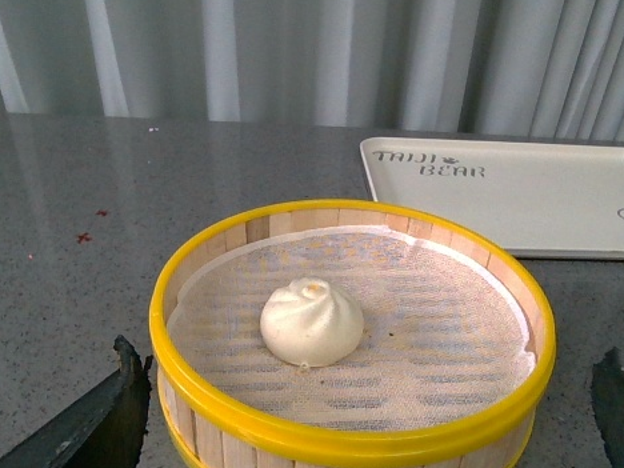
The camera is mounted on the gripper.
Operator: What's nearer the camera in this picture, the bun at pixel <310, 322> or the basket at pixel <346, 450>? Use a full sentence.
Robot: Out of the bun at pixel <310, 322> and the basket at pixel <346, 450>, closest to the camera is the basket.
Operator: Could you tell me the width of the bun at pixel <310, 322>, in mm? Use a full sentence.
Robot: The bun at pixel <310, 322> is approximately 57 mm in width.
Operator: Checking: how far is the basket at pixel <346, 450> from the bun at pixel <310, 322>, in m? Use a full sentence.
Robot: In the real scene, the basket at pixel <346, 450> and the bun at pixel <310, 322> are separated by 0.092 m, point to point.
